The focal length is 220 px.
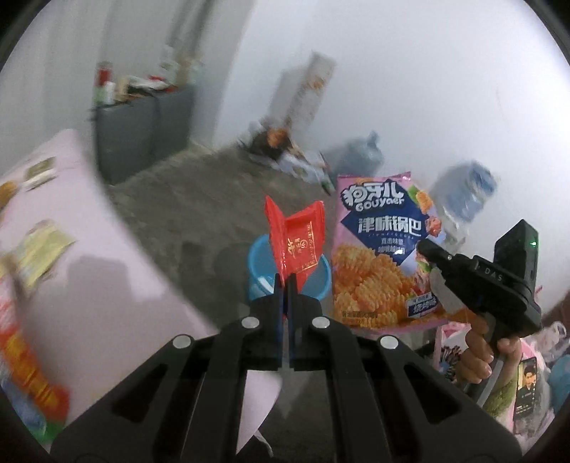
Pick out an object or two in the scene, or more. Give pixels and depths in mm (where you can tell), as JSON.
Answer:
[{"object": "pink table", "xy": [75, 249]}, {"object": "blue mesh basket", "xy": [258, 276]}, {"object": "grey cabinet", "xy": [143, 132], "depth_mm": 818}, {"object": "red wrapper", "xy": [298, 244]}]

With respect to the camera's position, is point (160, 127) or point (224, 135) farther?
point (224, 135)

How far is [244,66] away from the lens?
39.59 inches

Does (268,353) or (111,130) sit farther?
(111,130)

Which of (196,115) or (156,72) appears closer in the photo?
(156,72)

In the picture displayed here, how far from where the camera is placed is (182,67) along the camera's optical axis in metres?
0.82

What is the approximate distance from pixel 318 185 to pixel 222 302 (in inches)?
40.44

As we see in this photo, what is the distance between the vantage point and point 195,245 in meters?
0.82

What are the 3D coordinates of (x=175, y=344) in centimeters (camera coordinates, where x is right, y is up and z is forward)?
(-3.8, -4.1, 6.2)

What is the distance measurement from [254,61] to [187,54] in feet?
1.36

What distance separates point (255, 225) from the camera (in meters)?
1.00

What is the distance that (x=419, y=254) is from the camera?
20.7 cm

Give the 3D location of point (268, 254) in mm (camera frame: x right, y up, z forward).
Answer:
(-56, -89, 722)

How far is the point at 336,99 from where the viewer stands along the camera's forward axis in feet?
4.11

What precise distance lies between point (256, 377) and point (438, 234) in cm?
25.0

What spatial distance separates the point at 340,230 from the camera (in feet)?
0.83

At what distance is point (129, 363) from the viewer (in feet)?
0.44

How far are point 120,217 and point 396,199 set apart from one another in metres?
1.00
